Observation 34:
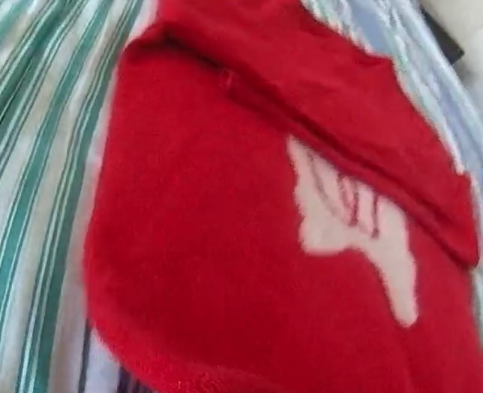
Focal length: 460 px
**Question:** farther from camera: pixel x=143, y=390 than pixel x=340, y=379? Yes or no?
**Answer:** No.

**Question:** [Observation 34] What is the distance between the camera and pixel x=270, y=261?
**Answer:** It's about 23.3 centimeters away.

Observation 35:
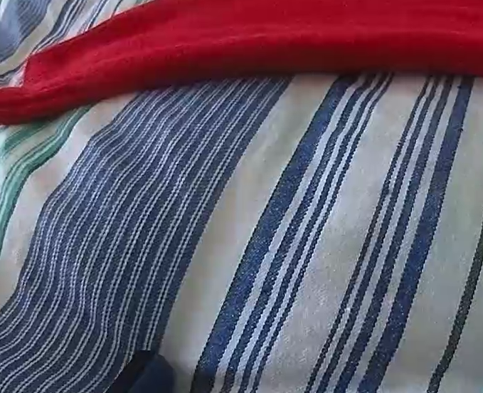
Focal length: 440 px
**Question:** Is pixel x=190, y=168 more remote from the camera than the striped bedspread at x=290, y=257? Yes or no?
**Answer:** Yes.

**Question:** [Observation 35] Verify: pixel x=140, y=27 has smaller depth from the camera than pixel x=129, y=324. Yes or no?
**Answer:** No.

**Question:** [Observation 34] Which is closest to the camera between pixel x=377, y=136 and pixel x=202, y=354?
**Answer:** Pixel x=202, y=354 is nearer.

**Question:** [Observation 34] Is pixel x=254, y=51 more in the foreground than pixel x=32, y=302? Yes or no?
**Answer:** No.

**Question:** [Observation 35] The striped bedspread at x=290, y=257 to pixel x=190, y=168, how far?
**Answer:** Around 4.3 centimeters.

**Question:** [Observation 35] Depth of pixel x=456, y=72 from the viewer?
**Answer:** It's 13.7 centimeters away.

